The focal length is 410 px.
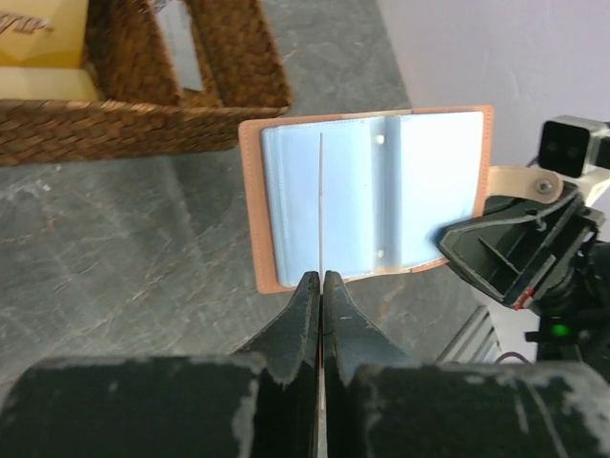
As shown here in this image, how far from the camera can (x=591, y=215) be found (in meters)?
0.285

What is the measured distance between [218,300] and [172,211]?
77 millimetres

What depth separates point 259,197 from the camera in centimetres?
23.7

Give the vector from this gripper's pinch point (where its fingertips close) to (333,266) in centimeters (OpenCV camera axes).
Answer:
(1.1, 0.4, 10.4)

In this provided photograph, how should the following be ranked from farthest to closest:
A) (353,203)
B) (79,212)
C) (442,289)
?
(442,289), (79,212), (353,203)

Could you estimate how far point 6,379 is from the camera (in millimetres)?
219

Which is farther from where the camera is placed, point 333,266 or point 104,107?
point 333,266

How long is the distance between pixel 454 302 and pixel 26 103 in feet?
2.027

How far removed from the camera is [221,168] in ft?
1.188

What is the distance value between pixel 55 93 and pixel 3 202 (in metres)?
0.078

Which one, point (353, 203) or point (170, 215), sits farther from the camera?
point (170, 215)

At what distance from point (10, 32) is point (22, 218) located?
10.6 centimetres

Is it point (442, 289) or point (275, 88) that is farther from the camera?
point (442, 289)

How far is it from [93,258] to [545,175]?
303mm

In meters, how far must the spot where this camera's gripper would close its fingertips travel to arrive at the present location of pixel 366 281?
0.344

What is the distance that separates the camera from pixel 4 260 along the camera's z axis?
23.1 cm

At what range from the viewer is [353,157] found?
0.235m

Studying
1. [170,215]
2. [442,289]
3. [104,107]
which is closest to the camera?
[104,107]

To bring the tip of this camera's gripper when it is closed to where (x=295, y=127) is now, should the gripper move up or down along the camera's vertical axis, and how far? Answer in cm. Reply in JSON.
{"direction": "up", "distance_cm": 7.4}

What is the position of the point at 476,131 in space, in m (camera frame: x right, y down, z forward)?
(0.105, -0.060, 0.246)

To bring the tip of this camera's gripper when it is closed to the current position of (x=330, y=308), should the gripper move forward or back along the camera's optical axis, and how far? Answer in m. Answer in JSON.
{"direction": "back", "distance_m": 0.043}

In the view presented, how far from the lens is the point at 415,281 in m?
0.571

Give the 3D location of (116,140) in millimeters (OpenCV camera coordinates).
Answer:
(-115, -54, 258)

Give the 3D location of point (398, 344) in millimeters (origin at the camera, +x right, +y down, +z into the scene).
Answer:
(116, 143, 502)

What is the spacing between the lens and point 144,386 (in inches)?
1.30

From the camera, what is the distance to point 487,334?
0.728 m

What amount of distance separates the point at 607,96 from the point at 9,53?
28.07 inches
